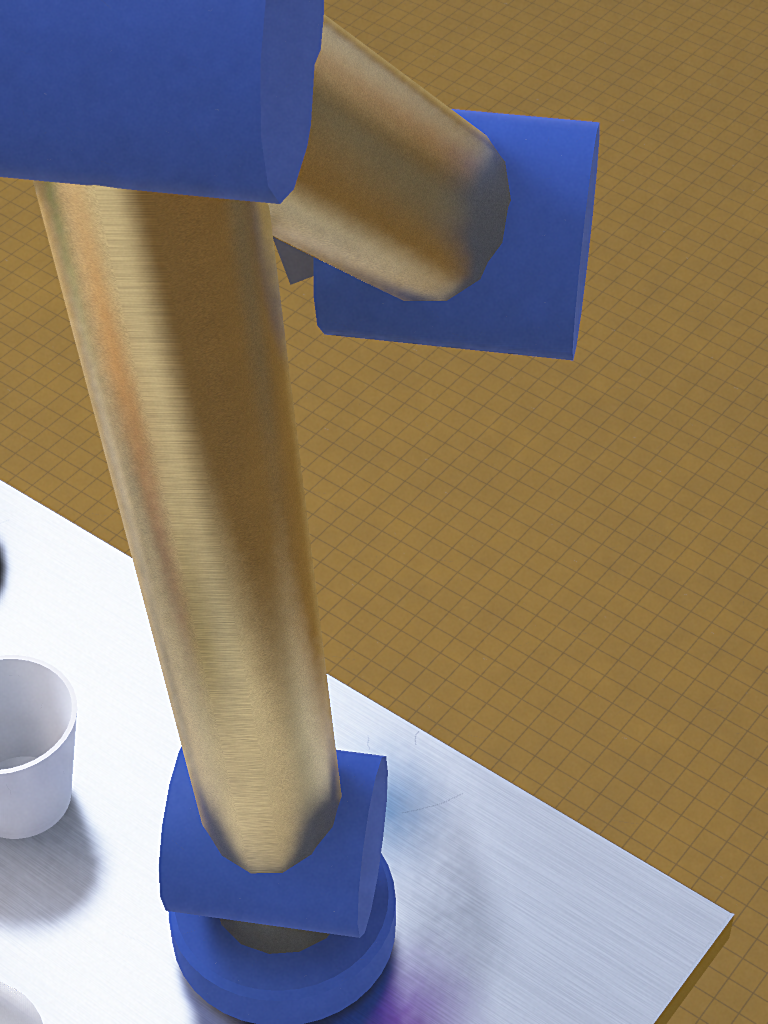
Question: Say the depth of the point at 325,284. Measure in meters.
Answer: 0.82

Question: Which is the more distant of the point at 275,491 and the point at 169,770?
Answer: point at 169,770

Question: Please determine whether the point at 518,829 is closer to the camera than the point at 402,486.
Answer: Yes

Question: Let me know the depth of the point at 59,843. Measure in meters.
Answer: 1.21

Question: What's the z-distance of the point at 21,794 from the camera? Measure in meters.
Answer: 1.17

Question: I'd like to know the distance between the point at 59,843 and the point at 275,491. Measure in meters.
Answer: 0.50

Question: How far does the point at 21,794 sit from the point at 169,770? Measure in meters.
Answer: 0.11

